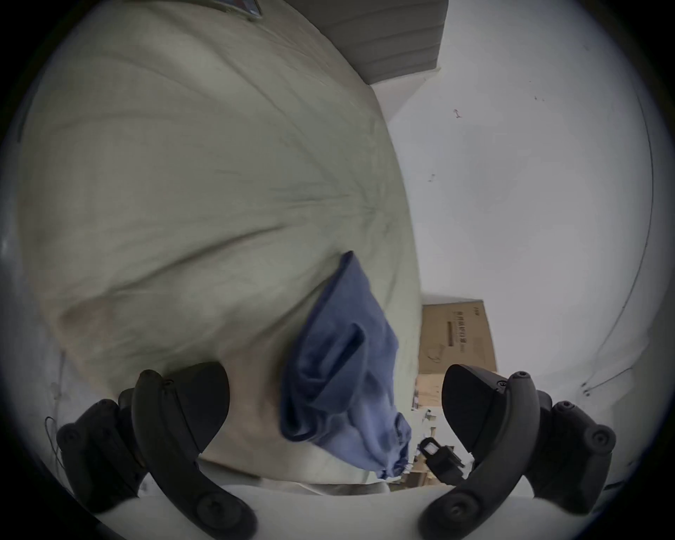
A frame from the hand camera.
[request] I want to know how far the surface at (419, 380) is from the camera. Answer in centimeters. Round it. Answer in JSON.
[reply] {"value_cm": 101}
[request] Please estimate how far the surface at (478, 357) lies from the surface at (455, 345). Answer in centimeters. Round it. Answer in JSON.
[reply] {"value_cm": 18}
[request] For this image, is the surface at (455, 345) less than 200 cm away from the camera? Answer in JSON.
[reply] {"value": true}
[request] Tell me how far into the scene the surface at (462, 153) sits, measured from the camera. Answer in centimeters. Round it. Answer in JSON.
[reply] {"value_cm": 80}
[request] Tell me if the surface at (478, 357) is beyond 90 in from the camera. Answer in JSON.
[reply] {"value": false}
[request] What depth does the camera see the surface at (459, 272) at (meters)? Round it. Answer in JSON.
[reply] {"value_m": 1.19}
